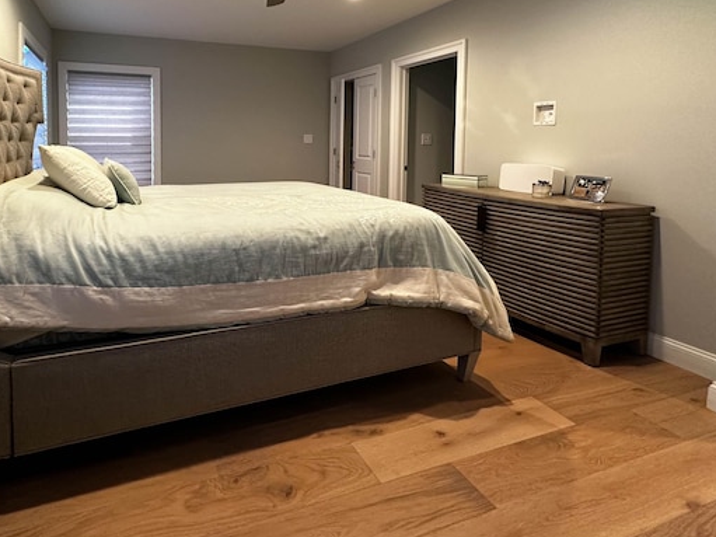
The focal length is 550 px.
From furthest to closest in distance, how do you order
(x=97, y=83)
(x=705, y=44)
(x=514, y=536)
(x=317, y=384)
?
(x=97, y=83), (x=705, y=44), (x=317, y=384), (x=514, y=536)

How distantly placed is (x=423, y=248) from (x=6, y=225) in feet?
4.84

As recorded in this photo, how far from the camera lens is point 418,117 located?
5.70m

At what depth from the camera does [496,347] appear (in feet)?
10.2

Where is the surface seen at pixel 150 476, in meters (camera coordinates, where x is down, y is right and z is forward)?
(0.67, -0.67, 1.79)

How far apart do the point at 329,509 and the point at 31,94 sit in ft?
8.78

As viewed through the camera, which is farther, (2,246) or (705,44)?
(705,44)

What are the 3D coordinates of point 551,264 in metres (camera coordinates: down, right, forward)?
(-0.02, 1.05, 3.00)

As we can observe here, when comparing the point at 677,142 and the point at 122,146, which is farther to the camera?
the point at 122,146

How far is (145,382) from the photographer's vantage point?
181 centimetres

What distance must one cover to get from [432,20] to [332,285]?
3486 millimetres

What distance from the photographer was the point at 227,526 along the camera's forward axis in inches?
60.8

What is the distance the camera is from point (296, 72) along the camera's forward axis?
675 centimetres

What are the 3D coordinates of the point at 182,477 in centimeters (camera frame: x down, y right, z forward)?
(67, -56, 179)

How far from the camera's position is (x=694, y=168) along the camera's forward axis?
269 cm

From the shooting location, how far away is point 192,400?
1.90 meters

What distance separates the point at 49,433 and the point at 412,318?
1349 millimetres

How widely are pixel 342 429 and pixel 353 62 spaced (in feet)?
16.6

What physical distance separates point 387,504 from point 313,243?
95cm

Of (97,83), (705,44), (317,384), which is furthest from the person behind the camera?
(97,83)

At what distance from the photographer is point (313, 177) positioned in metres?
7.09

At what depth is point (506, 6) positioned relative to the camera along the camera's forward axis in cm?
388
